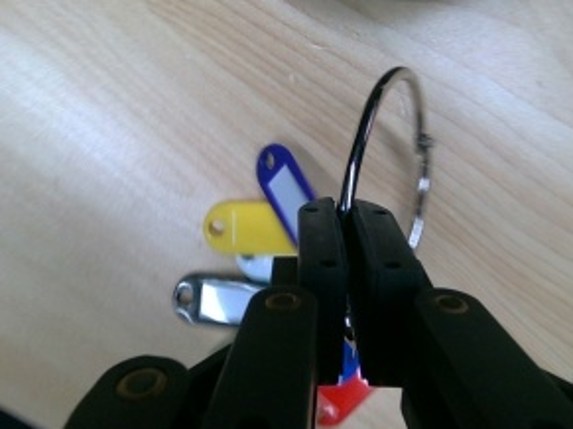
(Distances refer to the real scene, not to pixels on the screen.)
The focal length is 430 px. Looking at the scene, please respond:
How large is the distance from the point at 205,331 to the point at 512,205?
0.145 meters

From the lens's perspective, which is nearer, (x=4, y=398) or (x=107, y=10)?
(x=107, y=10)

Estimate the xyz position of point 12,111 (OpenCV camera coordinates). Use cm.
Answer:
(-10.5, -4.0, 16.9)

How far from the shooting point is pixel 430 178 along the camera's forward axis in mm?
176

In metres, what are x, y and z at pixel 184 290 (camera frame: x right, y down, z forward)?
(-0.044, 0.033, 0.186)

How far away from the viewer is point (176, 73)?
0.545 feet

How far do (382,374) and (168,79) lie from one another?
135 millimetres

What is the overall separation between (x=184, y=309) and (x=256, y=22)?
0.120m

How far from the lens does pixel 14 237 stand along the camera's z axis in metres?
0.181

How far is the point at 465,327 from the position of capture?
0.066 metres

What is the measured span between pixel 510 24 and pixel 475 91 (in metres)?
0.028

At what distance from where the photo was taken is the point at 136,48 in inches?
6.46

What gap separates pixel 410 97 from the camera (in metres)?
0.169

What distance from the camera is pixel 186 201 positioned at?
0.178 meters

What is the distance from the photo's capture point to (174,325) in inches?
7.50

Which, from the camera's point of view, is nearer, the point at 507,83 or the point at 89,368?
the point at 507,83

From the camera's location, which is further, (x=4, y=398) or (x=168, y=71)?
(x=4, y=398)

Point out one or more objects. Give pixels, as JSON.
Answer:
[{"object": "metal ring", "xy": [424, 140]}]
